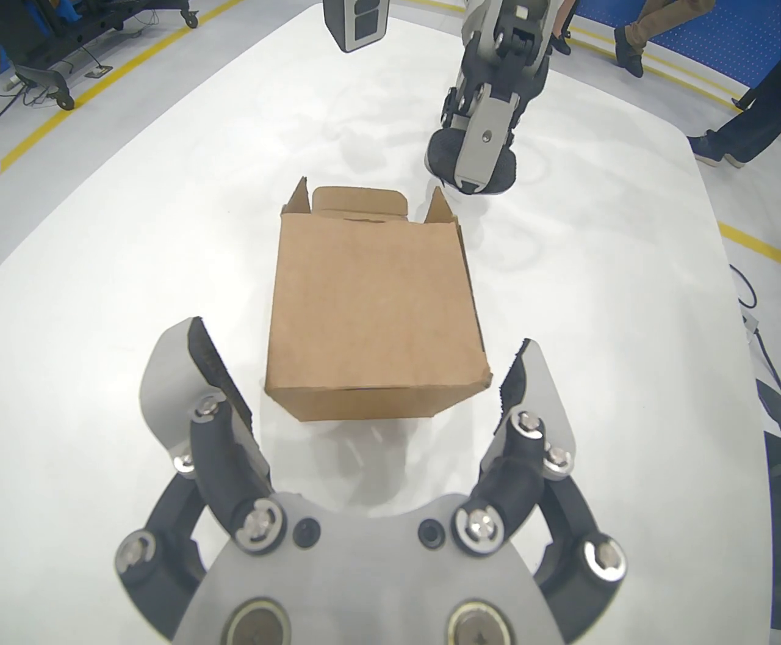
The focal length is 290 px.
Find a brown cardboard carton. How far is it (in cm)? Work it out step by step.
Pixel: (375, 330)
Opposite edges: (273, 297), (475, 313)
Span in pixels = √((475 - 273)² + (313 - 297)²) = 203 px
Real span ≈ 8.0 cm
Depth = focal length · real span / span in pixels = 290 · 8.0 / 203 = 11.4 cm
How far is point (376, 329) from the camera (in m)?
0.11
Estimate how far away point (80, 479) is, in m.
0.14
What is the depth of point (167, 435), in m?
0.07
